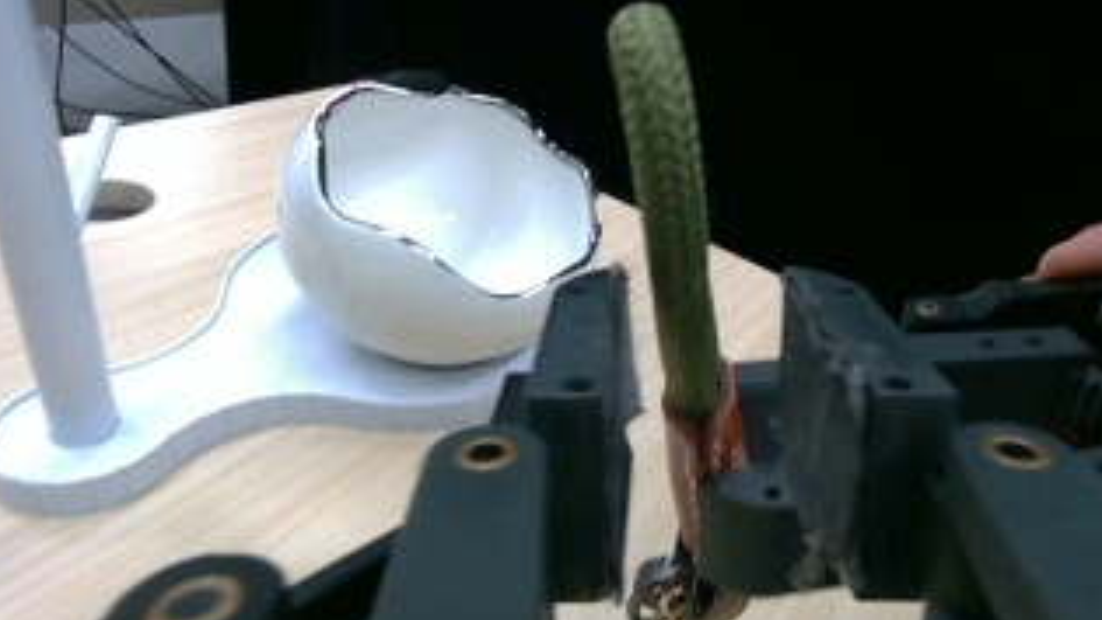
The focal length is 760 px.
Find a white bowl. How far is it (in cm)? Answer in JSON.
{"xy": [439, 225], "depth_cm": 36.8}
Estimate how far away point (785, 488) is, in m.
0.12
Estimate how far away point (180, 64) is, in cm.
164.3
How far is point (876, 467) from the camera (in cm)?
7.7
